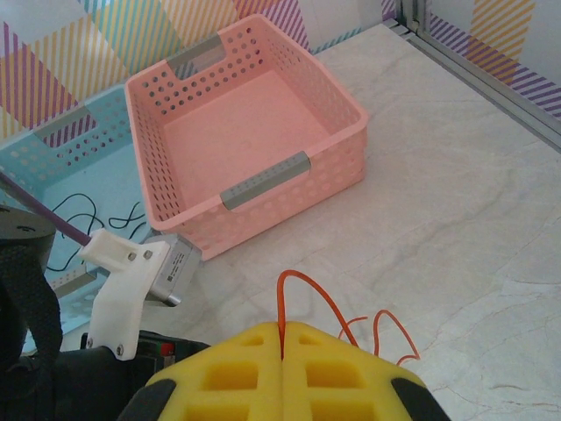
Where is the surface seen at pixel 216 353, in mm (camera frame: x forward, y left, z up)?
(73, 13, -30)

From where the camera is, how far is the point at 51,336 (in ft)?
0.483

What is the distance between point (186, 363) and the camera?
0.070 m

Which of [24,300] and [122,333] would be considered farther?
[122,333]

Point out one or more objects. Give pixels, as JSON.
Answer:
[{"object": "orange strand", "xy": [280, 298]}]

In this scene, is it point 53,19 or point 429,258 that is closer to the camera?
point 429,258

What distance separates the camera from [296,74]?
0.430 metres

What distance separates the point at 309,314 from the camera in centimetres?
29.3

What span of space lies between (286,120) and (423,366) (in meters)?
0.316

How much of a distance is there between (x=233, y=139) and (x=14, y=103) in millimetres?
312

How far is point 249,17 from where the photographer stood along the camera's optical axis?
46.7 centimetres

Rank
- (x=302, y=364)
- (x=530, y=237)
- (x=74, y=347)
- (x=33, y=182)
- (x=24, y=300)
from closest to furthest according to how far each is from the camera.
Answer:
(x=302, y=364), (x=24, y=300), (x=530, y=237), (x=74, y=347), (x=33, y=182)

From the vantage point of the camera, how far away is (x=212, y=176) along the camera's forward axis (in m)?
0.425

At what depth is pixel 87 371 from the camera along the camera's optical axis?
6.66 inches

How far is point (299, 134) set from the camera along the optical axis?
1.385ft

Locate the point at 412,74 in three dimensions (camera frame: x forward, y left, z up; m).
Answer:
(0.430, -0.171, 0.173)

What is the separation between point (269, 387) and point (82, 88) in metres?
0.546

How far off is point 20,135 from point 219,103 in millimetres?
298
